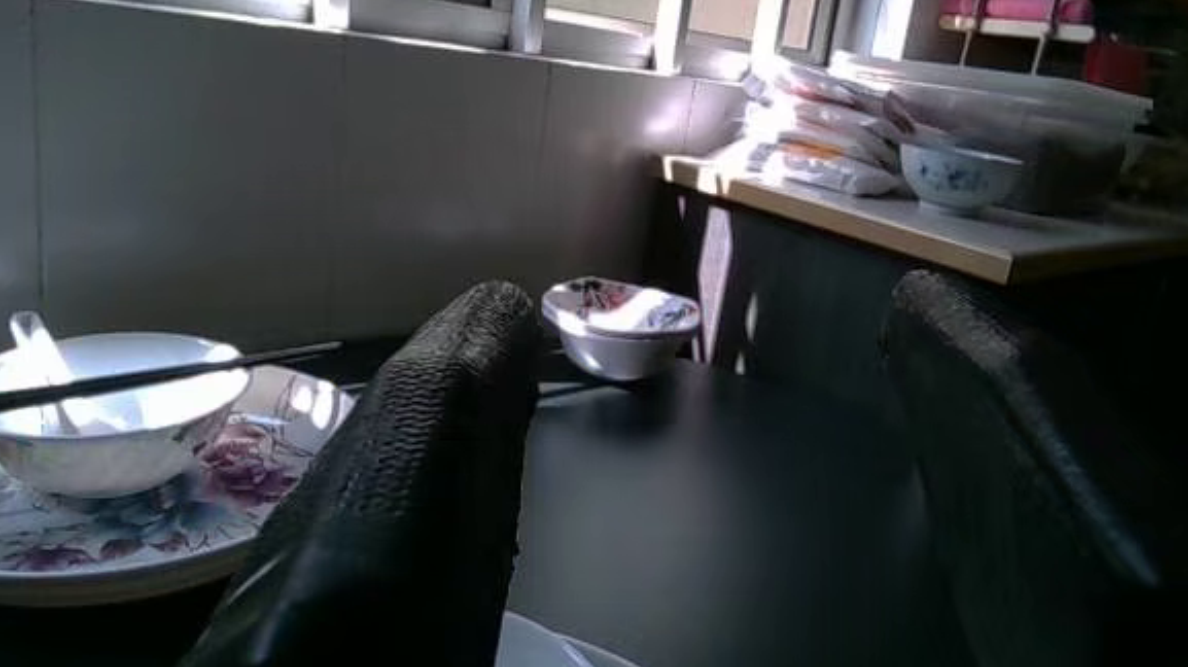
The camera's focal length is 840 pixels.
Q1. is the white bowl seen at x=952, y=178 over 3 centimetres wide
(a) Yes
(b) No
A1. a

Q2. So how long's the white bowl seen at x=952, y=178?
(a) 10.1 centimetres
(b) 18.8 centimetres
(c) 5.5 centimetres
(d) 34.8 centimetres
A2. a

